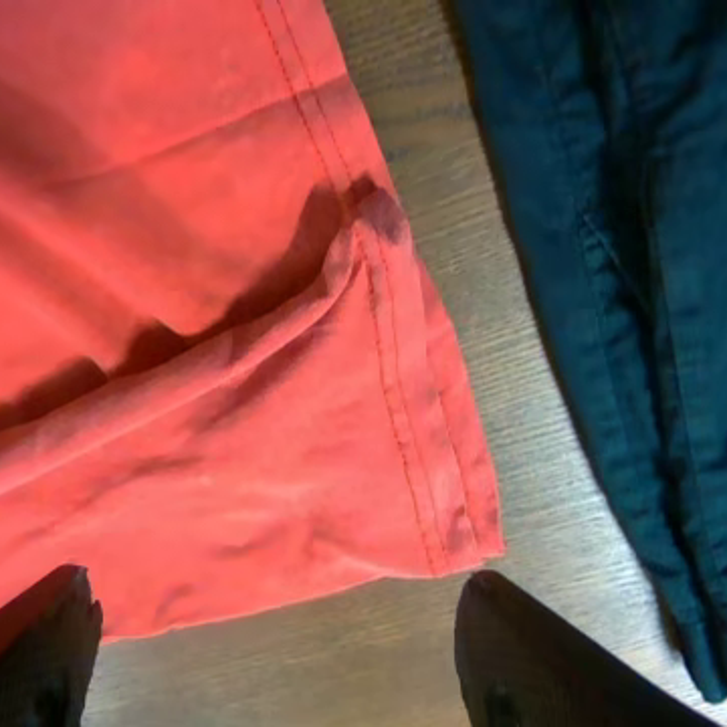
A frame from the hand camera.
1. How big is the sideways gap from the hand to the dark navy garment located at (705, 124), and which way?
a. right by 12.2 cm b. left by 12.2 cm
a. right by 12.2 cm
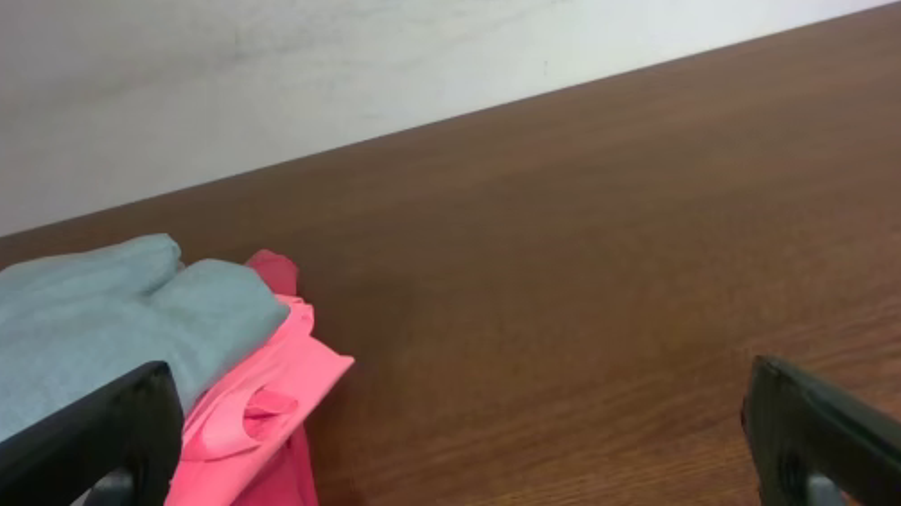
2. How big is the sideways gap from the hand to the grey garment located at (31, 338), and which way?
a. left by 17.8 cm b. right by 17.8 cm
a. left by 17.8 cm
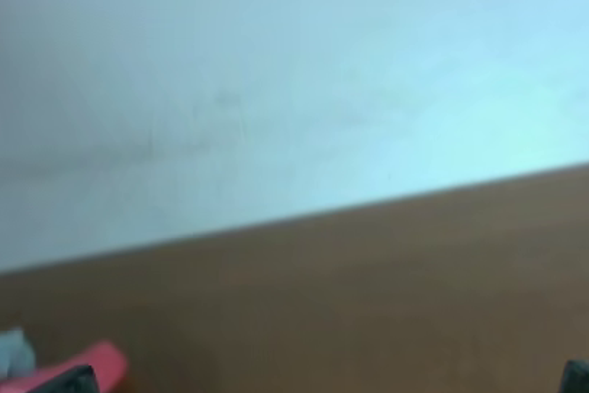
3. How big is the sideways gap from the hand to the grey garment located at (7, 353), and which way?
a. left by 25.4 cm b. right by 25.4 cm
a. left by 25.4 cm
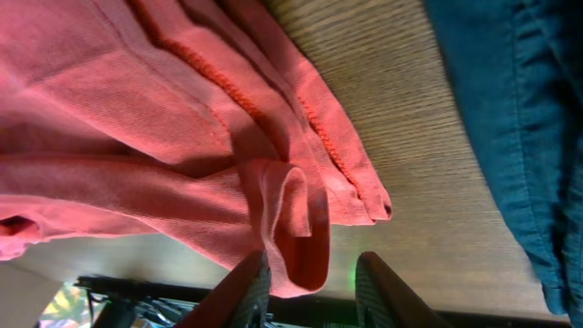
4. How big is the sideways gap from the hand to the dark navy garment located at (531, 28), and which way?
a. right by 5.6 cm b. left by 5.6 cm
a. right by 5.6 cm
